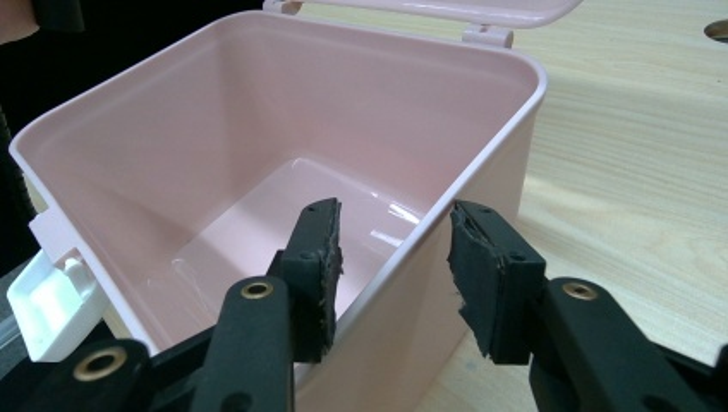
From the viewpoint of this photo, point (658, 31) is 0.355 meters away.
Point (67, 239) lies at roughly 0.124 meters from the camera.
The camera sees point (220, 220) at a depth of 0.299 meters.
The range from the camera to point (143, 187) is 0.247 meters.
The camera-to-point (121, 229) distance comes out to 0.241 meters.
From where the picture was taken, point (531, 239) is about 0.233 meters away.
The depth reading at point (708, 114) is 0.274 meters.
